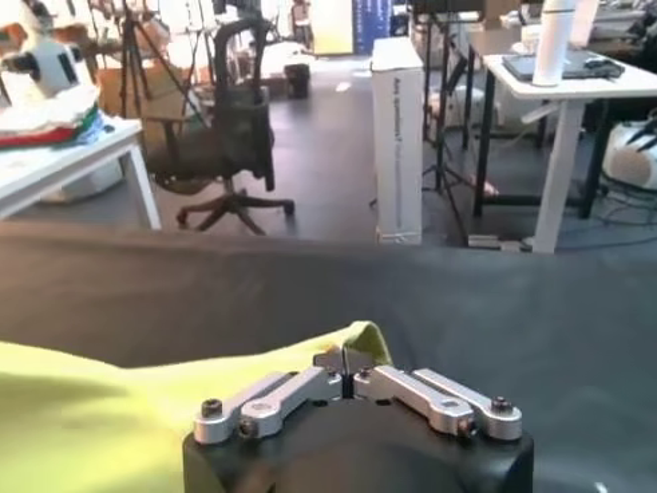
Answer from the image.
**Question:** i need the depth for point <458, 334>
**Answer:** 38.0 centimetres

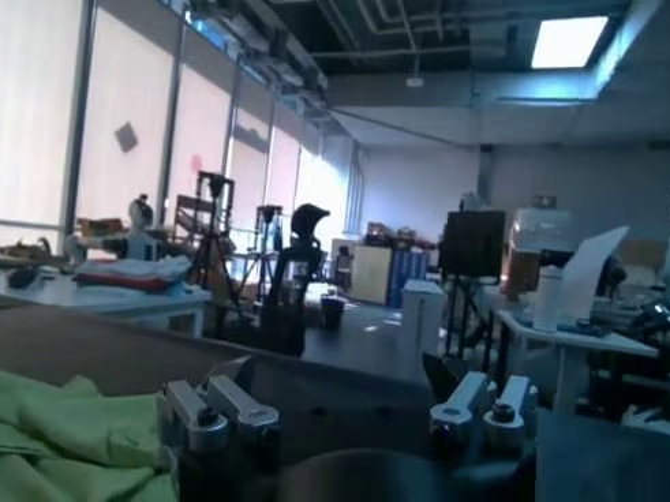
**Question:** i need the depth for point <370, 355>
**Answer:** 418.4 centimetres

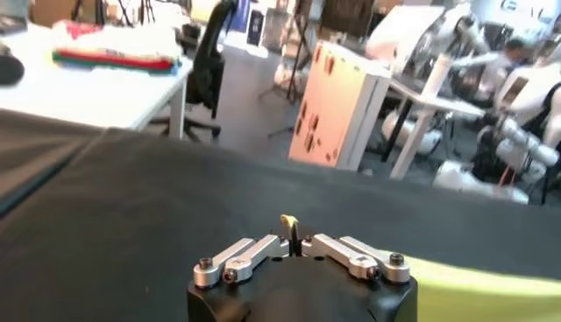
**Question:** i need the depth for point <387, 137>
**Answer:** 294.5 centimetres

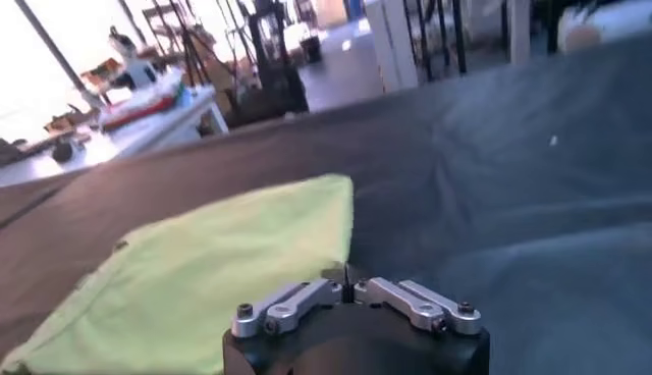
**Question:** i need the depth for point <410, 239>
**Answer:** 26.6 centimetres

